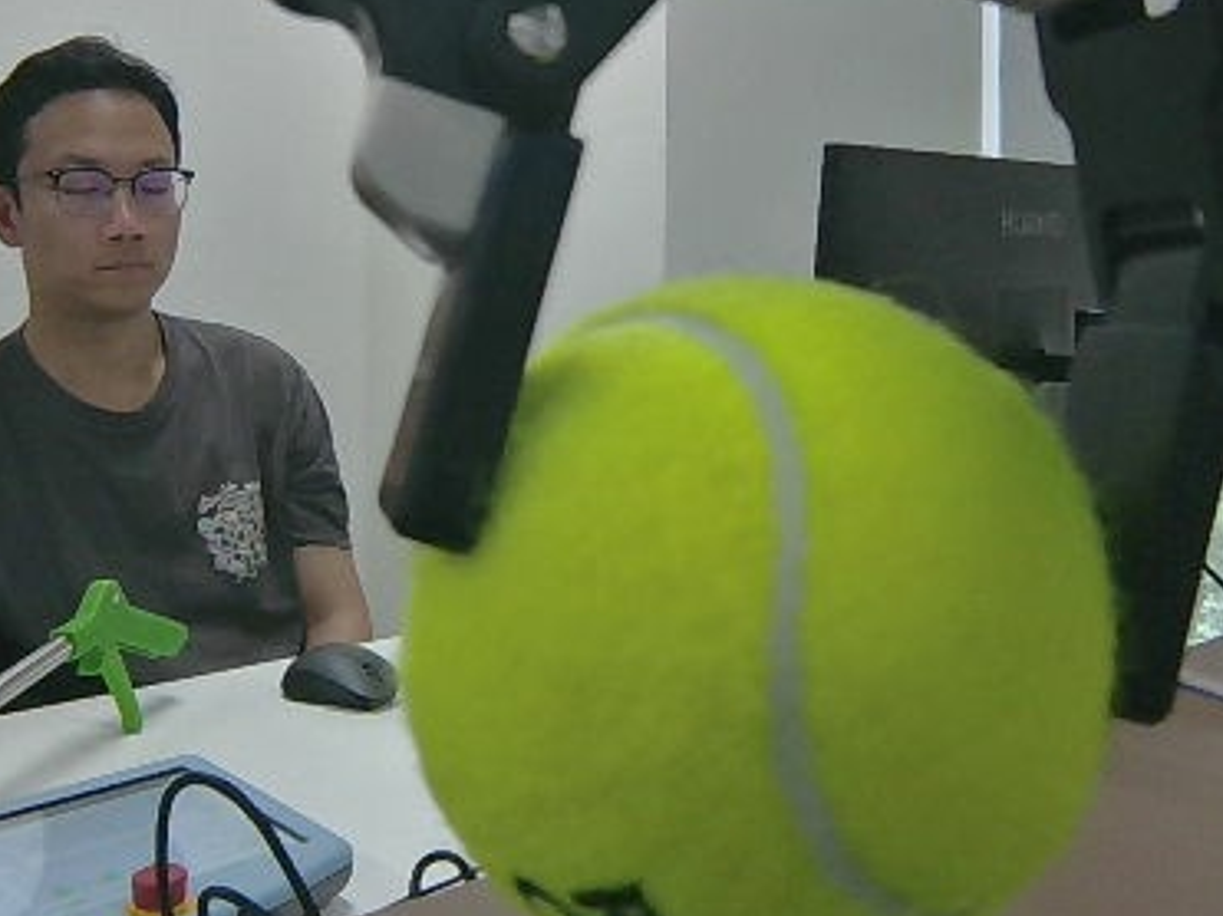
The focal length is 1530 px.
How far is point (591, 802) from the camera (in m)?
0.13
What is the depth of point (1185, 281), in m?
0.16
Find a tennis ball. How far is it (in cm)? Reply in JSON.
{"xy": [759, 683], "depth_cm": 12.5}
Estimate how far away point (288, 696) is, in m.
1.27
